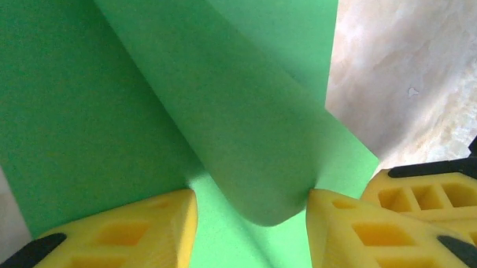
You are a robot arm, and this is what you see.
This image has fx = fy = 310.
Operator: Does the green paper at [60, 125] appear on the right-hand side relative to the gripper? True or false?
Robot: False
